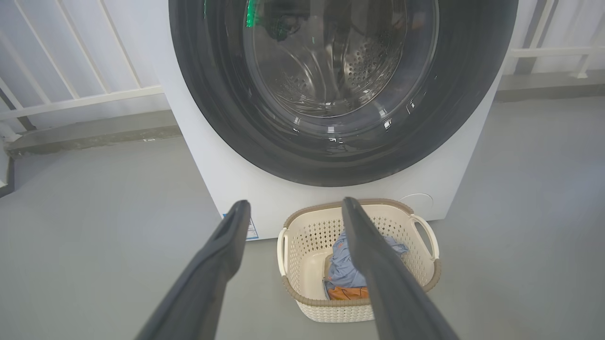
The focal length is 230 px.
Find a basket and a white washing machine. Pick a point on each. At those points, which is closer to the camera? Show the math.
Basket: at (312, 230), depth ≈ 56.3 cm
White washing machine: at (331, 91), depth ≈ 44.6 cm
Comparison: 44.6 < 56.3
Closer to the camera: white washing machine
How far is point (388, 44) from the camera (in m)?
0.40
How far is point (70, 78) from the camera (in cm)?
110.1
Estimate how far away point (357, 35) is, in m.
0.39
